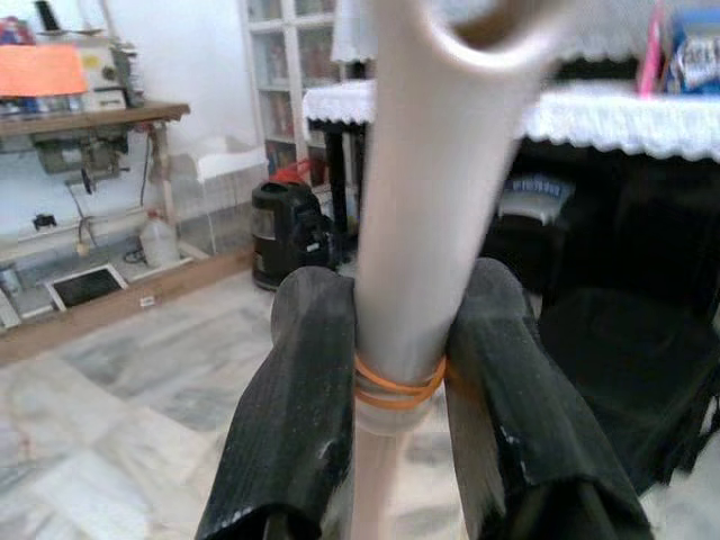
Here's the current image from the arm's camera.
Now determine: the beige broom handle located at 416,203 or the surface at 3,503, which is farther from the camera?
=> The surface at 3,503.
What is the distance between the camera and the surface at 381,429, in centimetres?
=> 9.7 centimetres.
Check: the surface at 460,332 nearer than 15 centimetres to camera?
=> Yes.
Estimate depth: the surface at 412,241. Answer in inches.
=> 2.8 inches.
